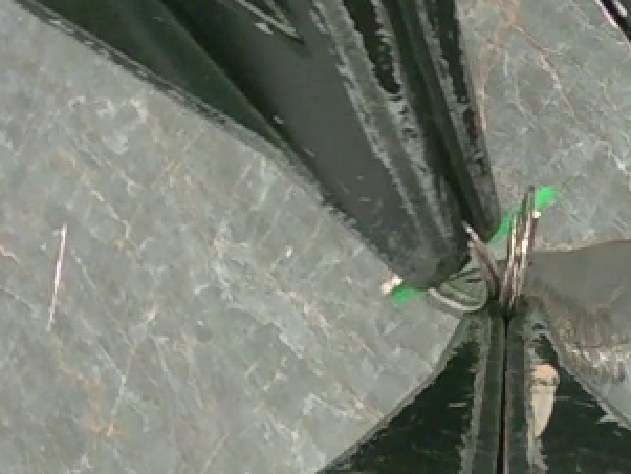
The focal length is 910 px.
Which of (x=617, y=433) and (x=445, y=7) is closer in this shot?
(x=617, y=433)

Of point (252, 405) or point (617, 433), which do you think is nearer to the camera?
point (617, 433)

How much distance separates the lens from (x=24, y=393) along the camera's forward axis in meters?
0.652

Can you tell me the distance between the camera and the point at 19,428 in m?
0.650

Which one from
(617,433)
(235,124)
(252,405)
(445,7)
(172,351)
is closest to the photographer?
(617,433)

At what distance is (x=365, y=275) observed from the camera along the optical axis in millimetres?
504

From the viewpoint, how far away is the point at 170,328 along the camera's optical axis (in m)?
0.583

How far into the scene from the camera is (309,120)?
122 millimetres

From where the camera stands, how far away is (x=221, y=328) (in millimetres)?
559

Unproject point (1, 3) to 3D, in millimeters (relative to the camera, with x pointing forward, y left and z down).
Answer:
(723, 224, -172)

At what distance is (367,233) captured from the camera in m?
0.128

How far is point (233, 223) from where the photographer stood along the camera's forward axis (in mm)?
564

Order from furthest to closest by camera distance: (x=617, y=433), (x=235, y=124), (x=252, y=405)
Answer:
(x=252, y=405) > (x=235, y=124) > (x=617, y=433)

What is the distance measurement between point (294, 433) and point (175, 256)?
13.9 centimetres

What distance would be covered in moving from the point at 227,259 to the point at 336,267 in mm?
78

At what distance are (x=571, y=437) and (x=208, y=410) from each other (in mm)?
484

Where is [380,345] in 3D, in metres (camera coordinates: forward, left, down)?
(0.493, -0.036, 0.058)

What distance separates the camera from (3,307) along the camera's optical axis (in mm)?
675

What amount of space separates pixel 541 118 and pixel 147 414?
301mm

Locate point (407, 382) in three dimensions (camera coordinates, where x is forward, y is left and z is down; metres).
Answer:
(0.481, -0.050, 0.076)

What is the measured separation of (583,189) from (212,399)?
254 mm

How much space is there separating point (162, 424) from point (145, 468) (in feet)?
0.093

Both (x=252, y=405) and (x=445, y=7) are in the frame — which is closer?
(x=445, y=7)
